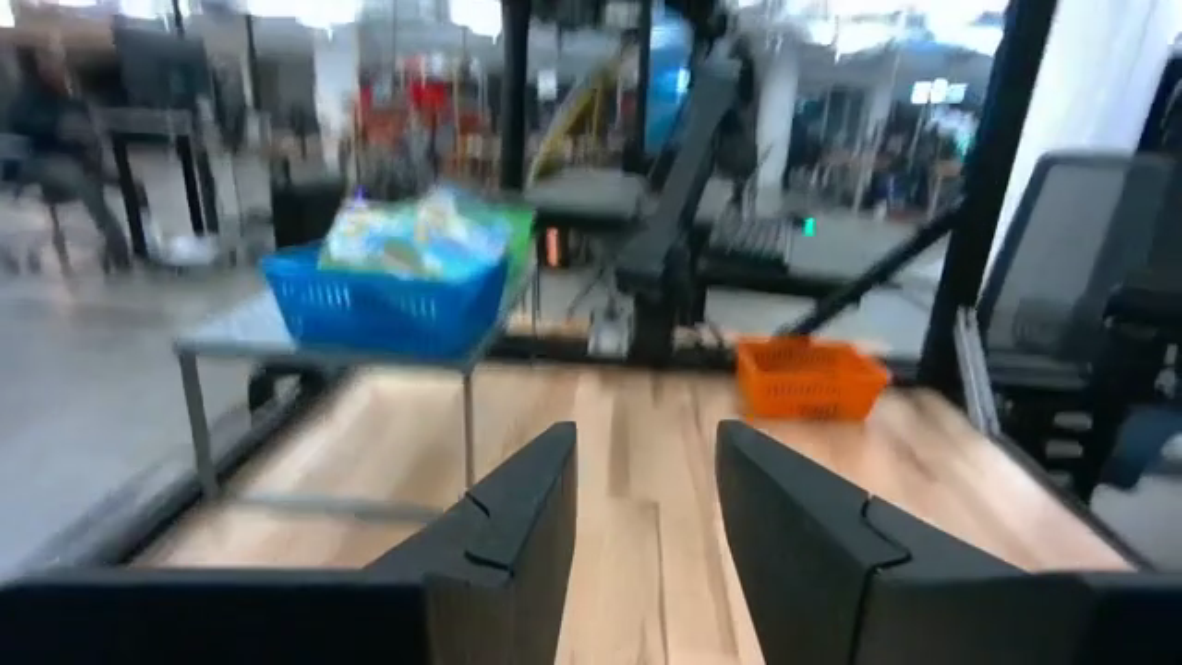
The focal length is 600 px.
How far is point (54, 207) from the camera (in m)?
3.802
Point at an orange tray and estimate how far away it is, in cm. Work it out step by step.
Position in the image: (806, 379)
Edge pixels: (737, 377), (891, 377)
Apparent size = 891 − 737 = 154 px
Real size ≈ 15.8 cm
Depth = focal length × real size ÷ apparent size = 600 × 15.8 ÷ 154 = 61.6 cm
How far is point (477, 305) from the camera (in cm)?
42.4
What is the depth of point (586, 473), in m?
0.531
